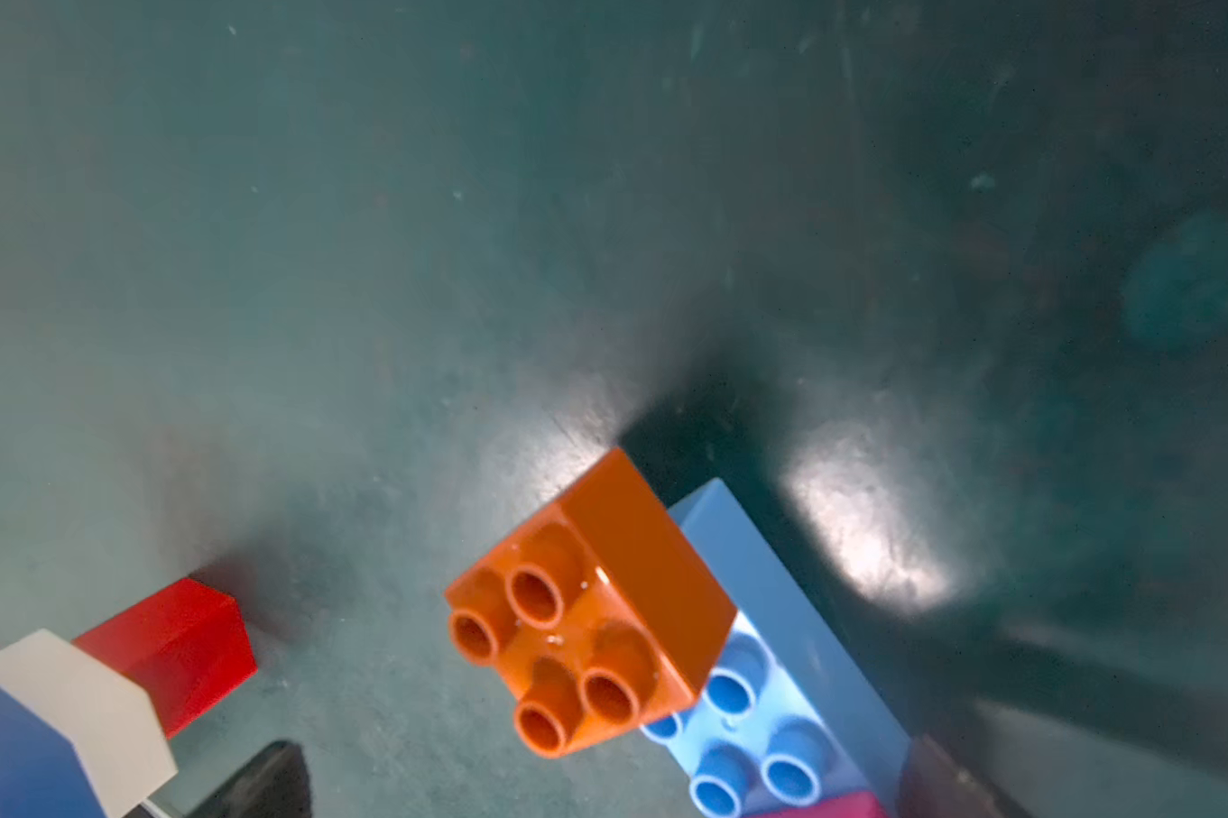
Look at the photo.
Q1. In a photo editor, should I drag the orange square brick at (590, 609) right or left to bring it horizontally closer to the blue brick at (1, 751)?
(A) left
(B) right
A1. (A)

Q2. Suppose the photo fades out column by column, beginning on the right. Is the blue brick at (1, 751) gone before the middle of the picture?
(A) yes
(B) no
A2. (B)

